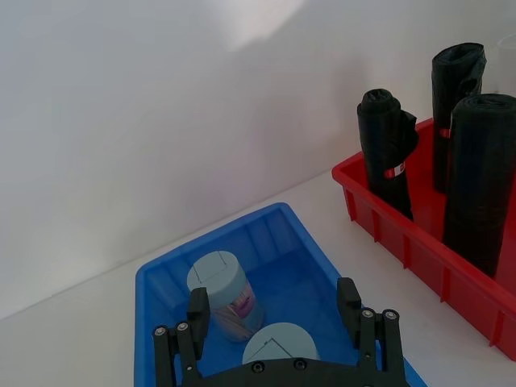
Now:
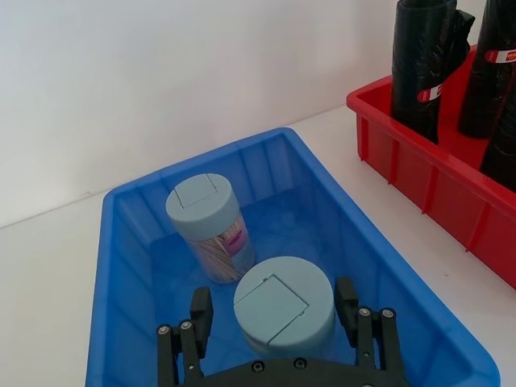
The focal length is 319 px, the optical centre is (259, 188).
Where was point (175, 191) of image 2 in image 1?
[194, 268]
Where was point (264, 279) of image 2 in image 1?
[265, 342]
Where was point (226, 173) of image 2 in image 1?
[234, 247]
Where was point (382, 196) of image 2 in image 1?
[370, 253]
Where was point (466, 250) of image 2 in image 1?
[441, 301]
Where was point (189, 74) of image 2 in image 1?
[200, 159]
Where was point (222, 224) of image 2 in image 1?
[232, 294]
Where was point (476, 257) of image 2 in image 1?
[450, 307]
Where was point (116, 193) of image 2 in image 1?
[146, 269]
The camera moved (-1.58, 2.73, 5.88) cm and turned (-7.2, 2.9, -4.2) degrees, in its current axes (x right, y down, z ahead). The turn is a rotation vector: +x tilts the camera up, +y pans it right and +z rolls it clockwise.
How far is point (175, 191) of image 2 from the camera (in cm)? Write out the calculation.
Same point in image 1: (194, 268)
Lens distortion: small
Without the rotation = (194, 268) rotated by (7.2, -2.9, 4.2) degrees = (174, 222)
Disparity in y = 222 - 191 = 31 px
Pixels from centre = 222 - 188 = 34 px
Depth = (focal length * move down - pixels from centre * move ahead) / disparity = (319 * 2.73 - 34 * 5.88) / 31 = (870.87 - 199.92) / 31 = 670.95 / 31 = 21.6 cm
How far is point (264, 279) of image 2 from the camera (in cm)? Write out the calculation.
Same point in image 1: (265, 342)
Lens distortion: small
Without the rotation = (265, 342) rotated by (7.2, -2.9, 4.2) degrees = (240, 295)
Disparity in x = 240 - 264 = -24 px
Pixels from centre = 240 - 259 = -19 px
Depth = (focal length * move right - pixels from centre * move ahead) / disparity = (319 * (-1.58) - (-19) * 5.88) / (-24) = (-504.02 - (-111.72)) / (-24) = -392.3 / (-24) = 16.3 cm
